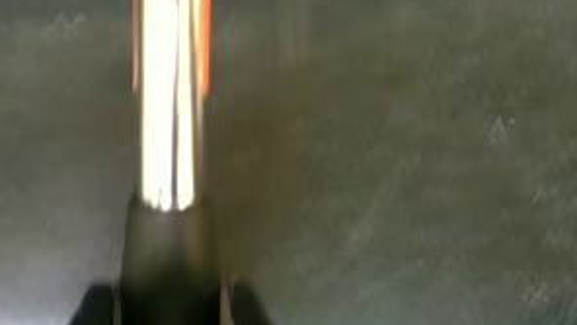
Query: At what distance from the camera does the point at [271, 283] appear? Report lengths in millimeters. Spell it out.
Result: One hundred sixty-four millimetres.
Query: At what distance from the camera does the point at [275, 141] appear? Report lengths in millimeters. Spell it out.
Result: One hundred sixty-eight millimetres.
Query: I need to know if the point at [45, 65] is closer than 100 millimetres to the camera. True or false?
Result: False.
Query: Tell me if the point at [511, 234] is nearer to the camera than 300 millimetres. True or false?
Result: True.
